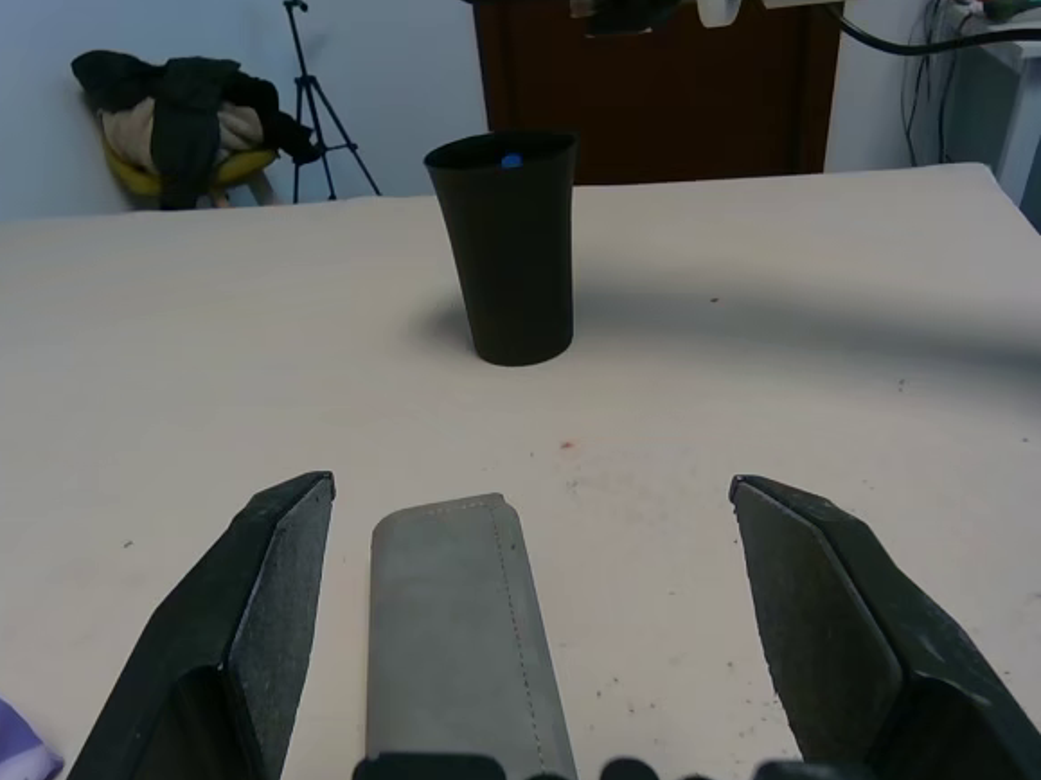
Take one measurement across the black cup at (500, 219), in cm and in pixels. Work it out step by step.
Physical size ≈ 13.2 cm
Edges: (500, 133), (500, 363)
Size in pixels = 363 - 133 = 230 px
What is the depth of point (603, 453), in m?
0.330
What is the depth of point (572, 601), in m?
0.260
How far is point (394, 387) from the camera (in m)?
0.412
